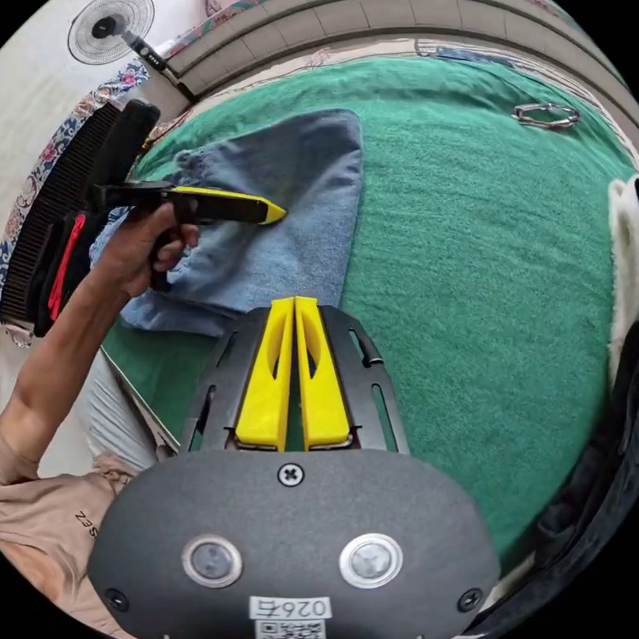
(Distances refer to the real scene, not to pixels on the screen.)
Please compute the straight-line distance between the spot at 144,273 and the spot at 483,327. Round it. Answer: My estimate is 31 cm.
depth of the spot at 387,238
Round it. Answer: Estimated at 19 cm.
What's the spatial distance between the spot at 387,238 and the spot at 403,290? Round it. Answer: The distance is about 5 cm.
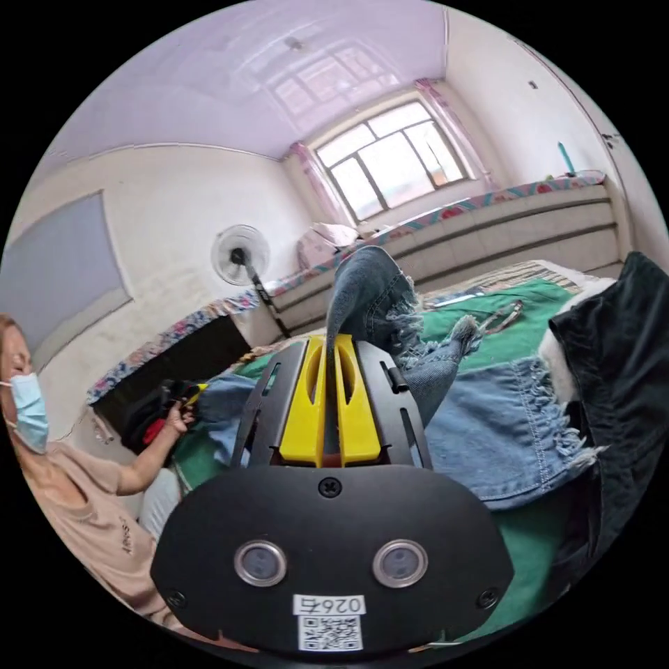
Please compute the straight-line distance between the spot at 300,236 and the spot at 257,279. Round it. Answer: My estimate is 171 cm.
depth of the spot at 300,236
Round it. Answer: Estimated at 278 cm.
What's the spatial distance between the spot at 458,263 and the spot at 398,204? Round it. Answer: The distance is about 237 cm.
